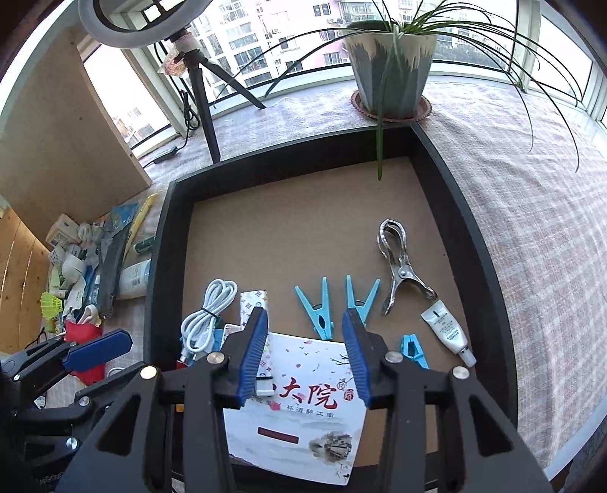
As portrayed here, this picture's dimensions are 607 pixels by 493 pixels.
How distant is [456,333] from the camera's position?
15.8cm

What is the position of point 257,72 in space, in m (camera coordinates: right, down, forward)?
(-0.091, -0.360, 0.359)

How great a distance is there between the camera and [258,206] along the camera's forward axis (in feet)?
0.879

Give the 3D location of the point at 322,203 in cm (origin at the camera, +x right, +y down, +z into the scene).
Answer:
(2.1, -5.4, 25.0)

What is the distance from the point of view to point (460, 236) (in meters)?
0.170

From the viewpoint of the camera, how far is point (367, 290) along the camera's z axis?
0.202 metres

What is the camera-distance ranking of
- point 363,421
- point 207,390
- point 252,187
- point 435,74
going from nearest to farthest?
point 207,390, point 363,421, point 252,187, point 435,74

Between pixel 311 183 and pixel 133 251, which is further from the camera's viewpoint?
pixel 133 251

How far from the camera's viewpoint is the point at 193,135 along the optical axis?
39.5 centimetres

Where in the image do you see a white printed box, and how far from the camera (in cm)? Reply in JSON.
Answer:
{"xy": [304, 410], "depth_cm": 14.0}

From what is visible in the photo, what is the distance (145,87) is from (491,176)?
2.020 ft

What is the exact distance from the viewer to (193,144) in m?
0.377

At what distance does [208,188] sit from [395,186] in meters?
0.230

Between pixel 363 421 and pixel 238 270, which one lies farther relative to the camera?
pixel 238 270

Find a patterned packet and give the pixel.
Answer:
[254, 303]

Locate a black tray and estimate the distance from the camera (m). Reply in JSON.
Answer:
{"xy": [163, 243], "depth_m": 0.229}

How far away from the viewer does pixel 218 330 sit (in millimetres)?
193

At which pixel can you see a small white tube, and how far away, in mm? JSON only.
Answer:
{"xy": [448, 330], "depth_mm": 164}

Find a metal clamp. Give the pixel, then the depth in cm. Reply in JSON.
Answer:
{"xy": [398, 266], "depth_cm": 18.7}

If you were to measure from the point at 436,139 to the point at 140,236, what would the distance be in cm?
46.4

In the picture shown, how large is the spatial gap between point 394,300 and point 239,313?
0.469 feet

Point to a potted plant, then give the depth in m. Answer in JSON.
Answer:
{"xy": [393, 65], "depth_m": 0.197}

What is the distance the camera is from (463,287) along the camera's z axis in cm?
17.2
